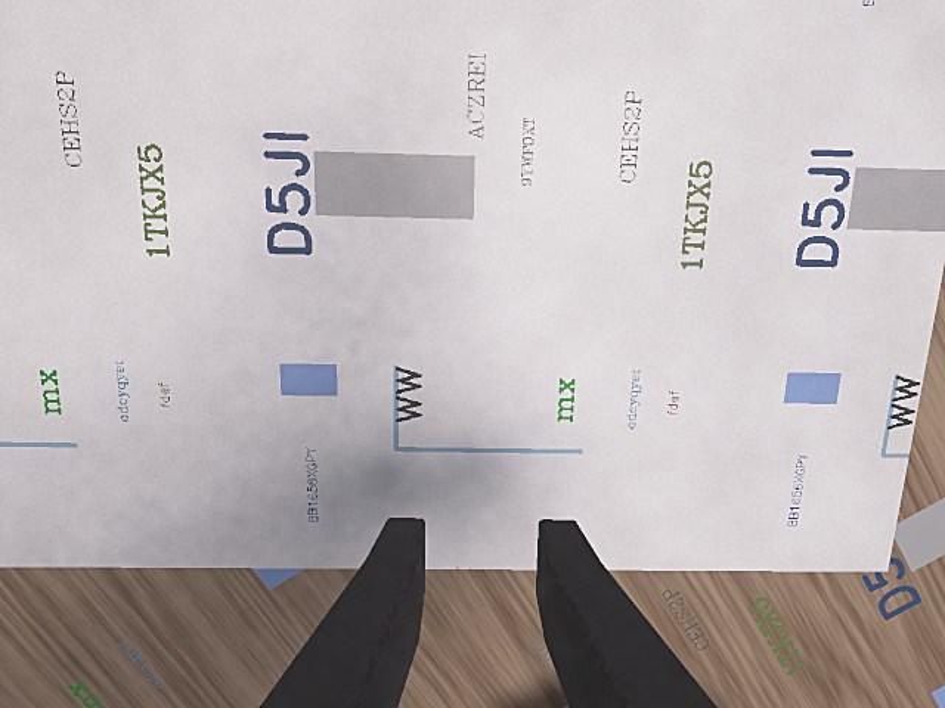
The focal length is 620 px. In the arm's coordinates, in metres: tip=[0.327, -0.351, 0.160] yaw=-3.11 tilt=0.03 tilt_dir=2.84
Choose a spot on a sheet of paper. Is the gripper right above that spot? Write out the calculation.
Sheet of paper: at (465, 279)
Spot straight below the gripper: (471, 443)
Offset right in the picture ~ -0.002 m
Offset up in the picture ~ 0.051 m
Picture right, in the arm's axes = (cos(yaw), sin(yaw)) = (cos(-3.11), sin(-3.11)) = (-1.000, -0.032)
Picture up, in the arm's axes = (-sin(yaw), cos(yaw)) = (0.032, -1.000)
Move = offset right * picture right + offset up * picture up = -0.002 * (-1.000, -0.032) + 0.051 * (0.032, -1.000) = (0.004, -0.051) m
New position = tip + move = (0.327, -0.351) + (0.004, -0.051) = (0.331, -0.402) m
Length of the move = sqrt(0.004**2 + (-0.051)**2) = 0.051 m
Lined up (within 0.02 m)? 0.051 >= 0.02, so no
